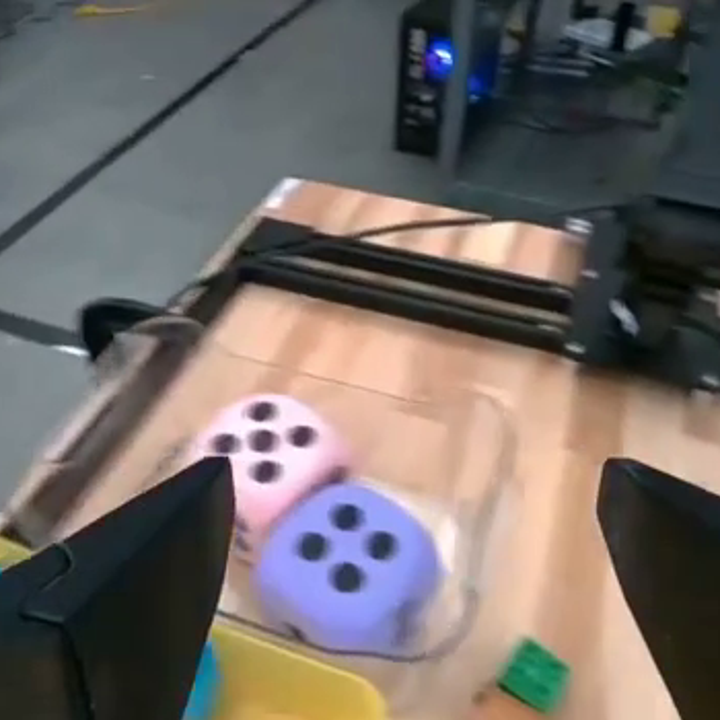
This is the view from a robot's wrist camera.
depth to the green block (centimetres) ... 36.5
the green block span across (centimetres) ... 3.2
